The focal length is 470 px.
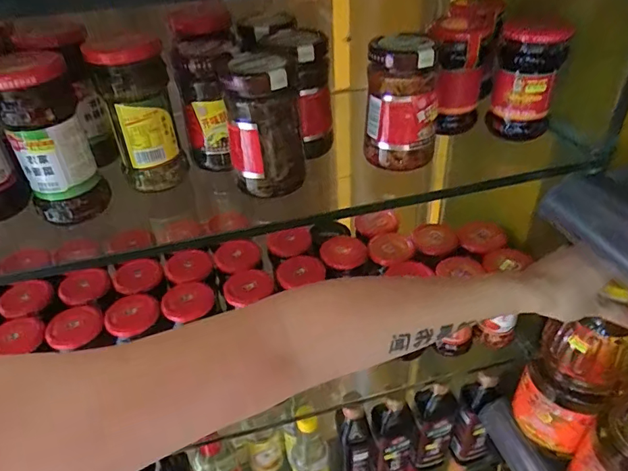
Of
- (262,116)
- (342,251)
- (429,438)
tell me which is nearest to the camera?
(262,116)

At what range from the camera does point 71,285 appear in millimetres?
637

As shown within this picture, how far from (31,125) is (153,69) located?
10.6 centimetres

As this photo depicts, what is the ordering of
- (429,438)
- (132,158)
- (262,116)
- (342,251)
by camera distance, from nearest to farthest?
(262,116)
(132,158)
(342,251)
(429,438)

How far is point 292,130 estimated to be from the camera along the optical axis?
1.368 ft

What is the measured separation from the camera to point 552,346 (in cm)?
58.6

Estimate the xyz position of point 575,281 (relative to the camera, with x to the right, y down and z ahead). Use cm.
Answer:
(26.5, 4.7, 47.7)

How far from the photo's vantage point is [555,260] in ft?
1.684

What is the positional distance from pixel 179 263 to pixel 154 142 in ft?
0.874

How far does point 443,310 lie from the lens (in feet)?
1.391

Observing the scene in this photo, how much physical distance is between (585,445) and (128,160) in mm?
632

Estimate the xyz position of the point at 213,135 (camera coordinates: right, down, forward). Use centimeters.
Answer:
(-10.0, -9.9, 46.7)

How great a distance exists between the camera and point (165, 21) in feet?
1.573

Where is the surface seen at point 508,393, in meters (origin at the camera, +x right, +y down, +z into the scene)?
(0.308, 0.250, 0.743)

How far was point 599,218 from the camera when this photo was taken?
1.672 ft

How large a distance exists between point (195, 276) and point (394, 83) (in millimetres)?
367

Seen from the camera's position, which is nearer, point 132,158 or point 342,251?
point 132,158

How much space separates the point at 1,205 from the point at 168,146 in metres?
0.158

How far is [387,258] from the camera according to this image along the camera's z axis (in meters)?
0.654

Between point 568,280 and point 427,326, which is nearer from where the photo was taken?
point 427,326

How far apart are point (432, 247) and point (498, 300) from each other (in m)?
0.230

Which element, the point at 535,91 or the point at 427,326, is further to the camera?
the point at 535,91

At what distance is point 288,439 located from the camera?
807 millimetres
